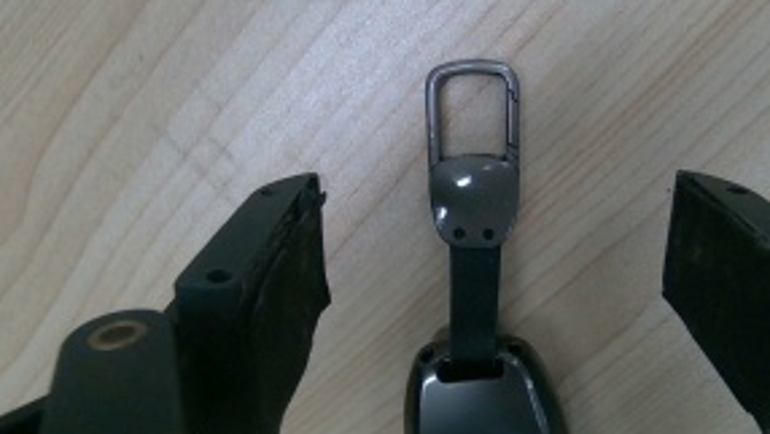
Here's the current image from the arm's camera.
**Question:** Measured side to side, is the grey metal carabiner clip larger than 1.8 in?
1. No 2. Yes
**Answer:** 1.

